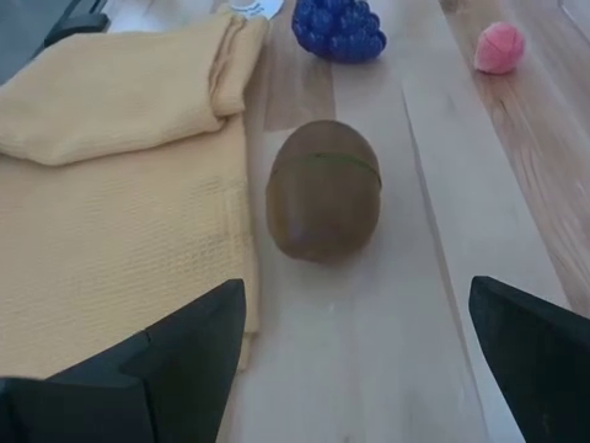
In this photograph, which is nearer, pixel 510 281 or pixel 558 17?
pixel 510 281

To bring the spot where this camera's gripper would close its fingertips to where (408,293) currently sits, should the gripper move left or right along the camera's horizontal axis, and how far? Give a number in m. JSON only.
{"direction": "right", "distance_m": 0.031}

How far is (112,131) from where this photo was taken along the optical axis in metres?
0.258

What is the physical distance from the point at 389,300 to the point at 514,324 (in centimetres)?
8.9

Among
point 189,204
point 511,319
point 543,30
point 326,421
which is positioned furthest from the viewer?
point 543,30

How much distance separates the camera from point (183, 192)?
0.733 feet

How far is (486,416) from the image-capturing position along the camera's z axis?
0.447ft

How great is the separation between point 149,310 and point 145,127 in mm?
123

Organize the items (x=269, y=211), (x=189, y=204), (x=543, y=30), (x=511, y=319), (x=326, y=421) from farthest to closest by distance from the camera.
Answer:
1. (x=543, y=30)
2. (x=189, y=204)
3. (x=269, y=211)
4. (x=326, y=421)
5. (x=511, y=319)

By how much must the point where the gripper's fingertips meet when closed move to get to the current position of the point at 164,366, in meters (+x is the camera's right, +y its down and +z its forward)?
(-0.038, 0.004, -0.043)

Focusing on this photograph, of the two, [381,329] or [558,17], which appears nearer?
[381,329]

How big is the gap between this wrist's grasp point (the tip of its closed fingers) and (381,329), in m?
0.063

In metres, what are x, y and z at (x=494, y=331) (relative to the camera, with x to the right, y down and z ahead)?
(0.047, 0.026, 0.090)

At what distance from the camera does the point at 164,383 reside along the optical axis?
0.065 metres

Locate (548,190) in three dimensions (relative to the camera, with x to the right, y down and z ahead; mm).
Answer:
(122, -15, 184)

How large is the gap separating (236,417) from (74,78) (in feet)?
0.892

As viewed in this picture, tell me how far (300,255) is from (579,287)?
115 millimetres

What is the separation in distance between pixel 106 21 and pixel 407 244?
37.9 centimetres

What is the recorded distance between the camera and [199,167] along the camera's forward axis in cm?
23.2

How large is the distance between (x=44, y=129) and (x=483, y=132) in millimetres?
274

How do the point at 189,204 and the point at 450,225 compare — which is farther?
the point at 189,204

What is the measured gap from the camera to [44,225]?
0.769ft

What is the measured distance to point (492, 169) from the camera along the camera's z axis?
19.8cm

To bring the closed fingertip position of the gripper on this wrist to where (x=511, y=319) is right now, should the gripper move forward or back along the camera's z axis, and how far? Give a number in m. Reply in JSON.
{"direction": "back", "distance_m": 0.025}

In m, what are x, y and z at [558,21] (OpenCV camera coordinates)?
(0.178, -0.135, 0.258)

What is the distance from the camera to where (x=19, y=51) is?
103.05 inches

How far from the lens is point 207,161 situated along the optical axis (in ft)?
0.767
